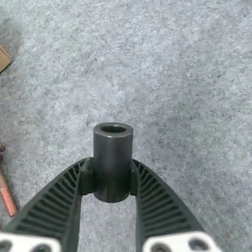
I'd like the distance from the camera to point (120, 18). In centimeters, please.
31.0
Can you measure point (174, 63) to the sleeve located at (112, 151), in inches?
7.4
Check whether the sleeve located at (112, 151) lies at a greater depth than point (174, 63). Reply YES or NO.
NO
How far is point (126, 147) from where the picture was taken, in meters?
0.111
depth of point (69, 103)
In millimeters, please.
275
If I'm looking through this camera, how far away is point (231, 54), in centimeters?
25.6
